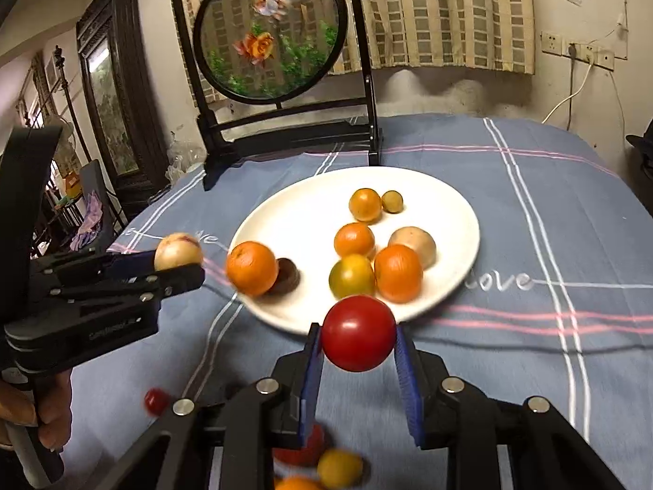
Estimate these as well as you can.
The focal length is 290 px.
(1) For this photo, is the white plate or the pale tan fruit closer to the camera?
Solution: the pale tan fruit
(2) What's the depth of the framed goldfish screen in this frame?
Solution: 0.365 meters
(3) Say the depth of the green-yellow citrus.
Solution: 0.228 meters
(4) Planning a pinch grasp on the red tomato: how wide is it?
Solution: 0.030 meters
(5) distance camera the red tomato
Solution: 0.106 meters
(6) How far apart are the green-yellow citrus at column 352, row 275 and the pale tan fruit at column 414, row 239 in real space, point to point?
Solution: 0.067 meters
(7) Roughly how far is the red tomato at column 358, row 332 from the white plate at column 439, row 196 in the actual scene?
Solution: 0.250 meters
